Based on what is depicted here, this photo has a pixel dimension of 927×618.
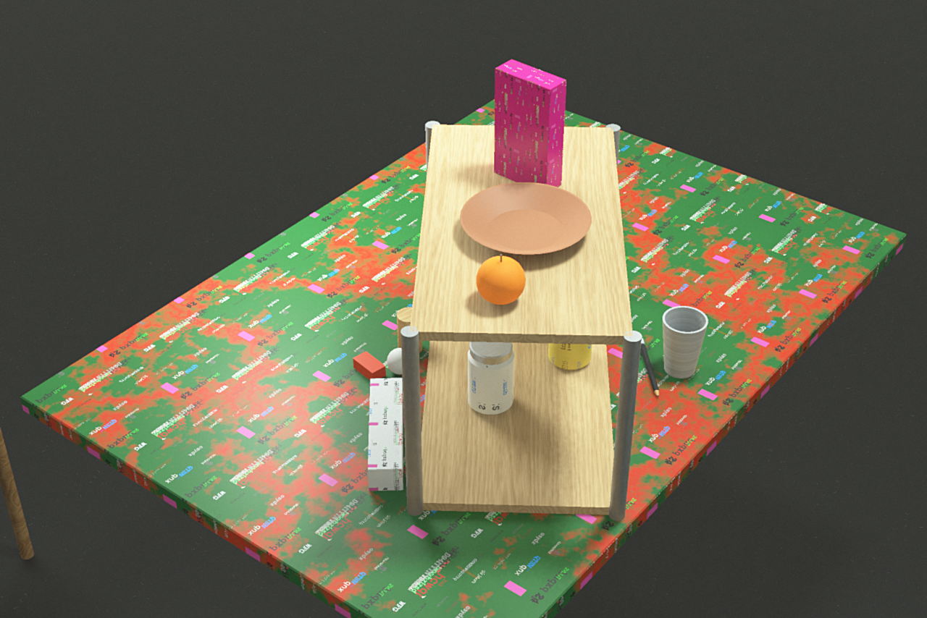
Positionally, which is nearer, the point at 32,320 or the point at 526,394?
the point at 526,394

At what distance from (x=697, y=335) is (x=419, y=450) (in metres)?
0.488

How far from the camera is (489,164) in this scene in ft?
6.649

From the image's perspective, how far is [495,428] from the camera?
2006 mm

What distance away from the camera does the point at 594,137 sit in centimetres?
208.7

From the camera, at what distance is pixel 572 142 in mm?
2076

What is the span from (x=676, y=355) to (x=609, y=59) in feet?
9.939

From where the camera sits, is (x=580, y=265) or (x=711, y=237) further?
(x=711, y=237)

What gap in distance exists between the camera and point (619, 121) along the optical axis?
15.106 feet

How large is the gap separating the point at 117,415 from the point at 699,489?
5.241 ft

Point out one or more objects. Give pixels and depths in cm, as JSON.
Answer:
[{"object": "block", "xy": [369, 366], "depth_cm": 211.2}, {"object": "plate", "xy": [526, 218], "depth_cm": 190.6}]

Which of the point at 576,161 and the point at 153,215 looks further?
the point at 153,215

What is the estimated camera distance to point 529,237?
6.129ft

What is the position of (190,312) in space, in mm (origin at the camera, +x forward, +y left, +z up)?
(2251, 437, -6)

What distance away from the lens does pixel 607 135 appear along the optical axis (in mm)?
2093

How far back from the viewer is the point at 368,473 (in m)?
1.904

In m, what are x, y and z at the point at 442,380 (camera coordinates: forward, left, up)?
(2.092, 0.032, -0.106)

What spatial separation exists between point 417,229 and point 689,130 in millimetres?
2303
